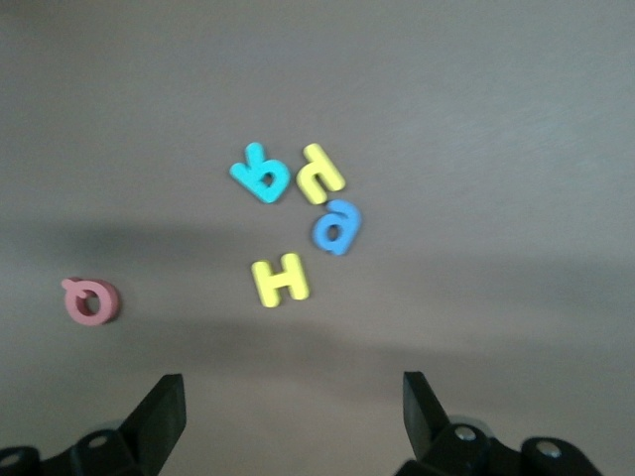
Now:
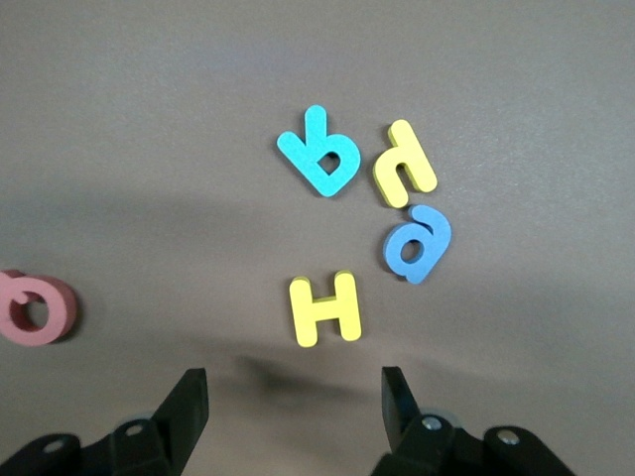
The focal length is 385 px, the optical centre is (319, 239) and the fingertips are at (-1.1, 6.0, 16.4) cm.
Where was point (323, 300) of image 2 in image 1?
[277, 273]
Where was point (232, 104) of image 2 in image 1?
[198, 149]
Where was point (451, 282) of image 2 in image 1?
[367, 251]
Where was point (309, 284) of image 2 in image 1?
[265, 263]
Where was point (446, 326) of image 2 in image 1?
[369, 282]
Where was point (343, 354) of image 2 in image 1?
[298, 309]
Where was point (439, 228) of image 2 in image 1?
[351, 214]
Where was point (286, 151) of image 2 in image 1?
[238, 175]
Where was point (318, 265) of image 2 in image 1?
[271, 250]
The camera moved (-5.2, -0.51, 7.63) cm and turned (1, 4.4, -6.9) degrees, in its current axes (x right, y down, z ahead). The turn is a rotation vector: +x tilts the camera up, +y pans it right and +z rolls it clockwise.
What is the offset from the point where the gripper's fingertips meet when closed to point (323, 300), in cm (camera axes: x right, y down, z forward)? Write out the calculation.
In image 1: (277, 273)
Lens distortion: small
With the camera's turn undone = (277, 273) rotated by (-1, -4.4, 6.9) degrees = (242, 273)
Disparity in x = 242 - 323 = -81 px
Pixels from centre = 242 - 319 = -77 px
Depth = (focal length × move right - pixels from centre × move ahead) / disparity = (385 × (-5.2) - (-77) × 7.63) / (-81) = (-2002 - (-587.51)) / (-81) = -1414.49 / (-81) = 17.5 cm
Right of the camera = (x - centre x) × depth / focal length = (323 - 319) × 17.5 / 385 = 0.2 cm
Down from the camera = (y - centre y) × depth / focal length = (300 - 239) × 17.5 / 385 = 2.8 cm
From the fingertips = (right, down, depth) - fingertips = (0.2, 2.8, 17.5) - (-1.1, 6.0, 16.4) = (1.3, -3.2, 1.1) cm
Would closing now pinch that exact spot? no
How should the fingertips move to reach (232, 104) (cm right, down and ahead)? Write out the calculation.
In image 1: (198, 149)
Lens distortion: small
With the camera's turn undone = (198, 149) rotated by (-1, -4.4, 6.9) degrees = (177, 138)
Disparity in x = 177 - 232 = -55 px
Pixels from centre = 177 - 319 = -142 px
Depth = (focal length × move right - pixels from centre × move ahead) / disparity = (385 × (-5.2) - (-142) × 7.63) / (-55) = (-2002 - (-1083.46)) / (-55) = -918.54 / (-55) = 16.7 cm
Right of the camera = (x - centre x) × depth / focal length = (232 - 319) × 16.7 / 385 = -3.8 cm
Down from the camera = (y - centre y) × depth / focal length = (104 - 239) × 16.7 / 385 = -5.9 cm
From the fingertips = (right, down, depth) - fingertips = (-3.8, -5.9, 16.7) - (-1.1, 6.0, 16.4) = (-2.7, -11.9, 0.3) cm
Would closing now pinch that exact spot? no
